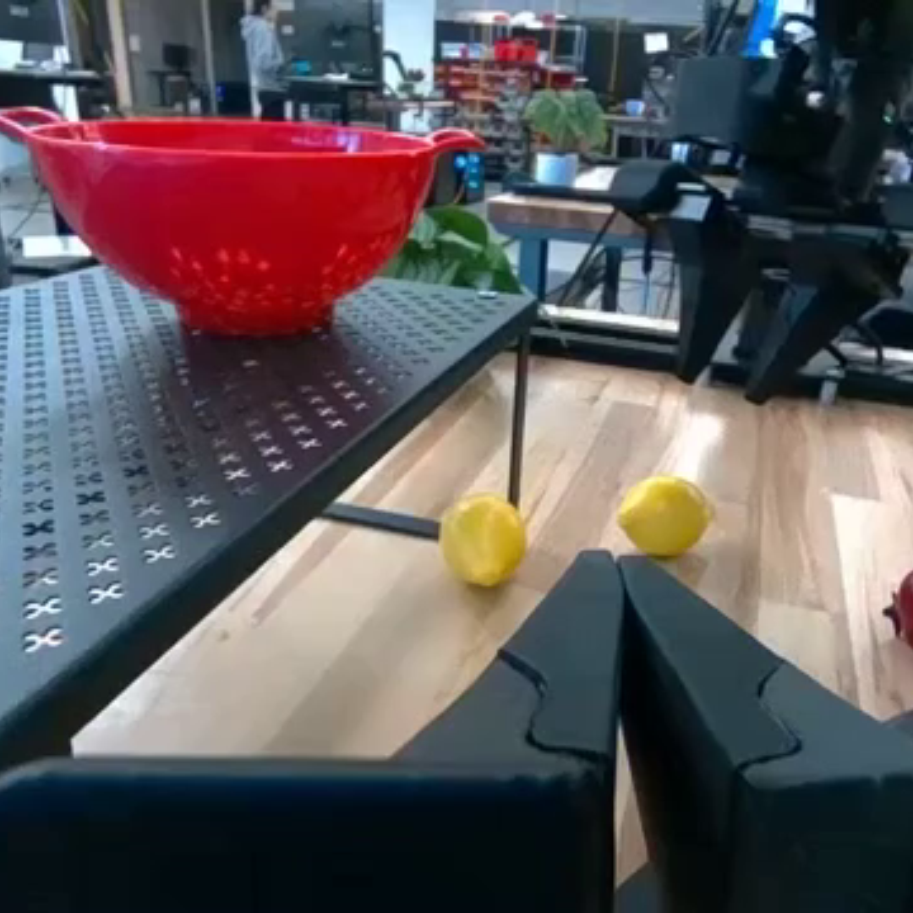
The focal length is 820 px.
Prompt: To hold on to the lemon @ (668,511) with a single half-width crop, which side should I cut away, right or left?
A: right
B: left
Response: B

Prompt: Which way does the lemon travel if it's shoved inward, toward the photo's middle, left or right?
A: right
B: left
Response: B

